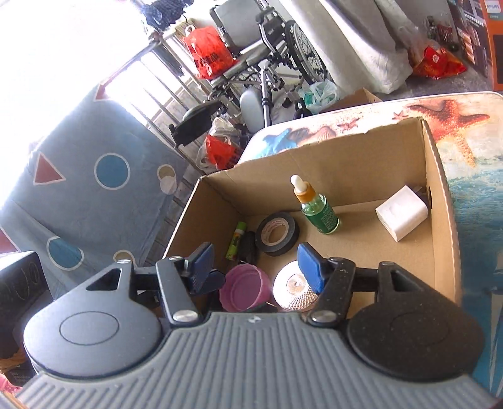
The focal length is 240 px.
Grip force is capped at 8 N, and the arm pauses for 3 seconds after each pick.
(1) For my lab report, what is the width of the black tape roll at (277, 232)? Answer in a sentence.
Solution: That'd be about 2.7 inches.
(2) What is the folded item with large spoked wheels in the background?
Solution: A wheelchair
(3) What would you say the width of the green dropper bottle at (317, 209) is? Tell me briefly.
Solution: 1.3 inches
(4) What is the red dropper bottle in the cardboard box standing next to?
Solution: The dropper bottle is green, not red; it's near the black tape roll.
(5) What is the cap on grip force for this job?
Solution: The grip force is capped at 8 N.
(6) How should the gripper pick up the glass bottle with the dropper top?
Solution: Grip it gently around its body and keep it upright so that it doesn't break or leak.
